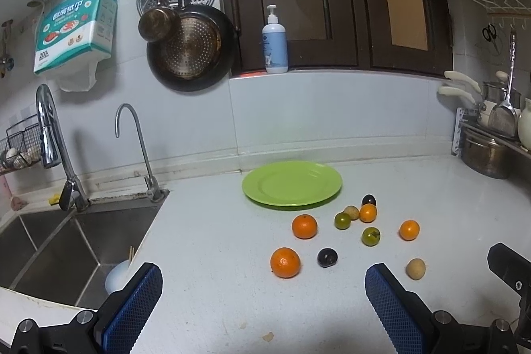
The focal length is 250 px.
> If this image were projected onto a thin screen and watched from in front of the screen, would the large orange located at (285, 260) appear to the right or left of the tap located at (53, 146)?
right
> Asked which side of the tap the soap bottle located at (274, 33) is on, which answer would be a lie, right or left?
left
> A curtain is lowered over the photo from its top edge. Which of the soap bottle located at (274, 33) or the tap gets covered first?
the soap bottle
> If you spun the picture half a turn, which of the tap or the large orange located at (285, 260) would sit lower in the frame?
the tap
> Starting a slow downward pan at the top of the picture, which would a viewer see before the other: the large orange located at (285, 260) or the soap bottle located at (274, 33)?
the soap bottle
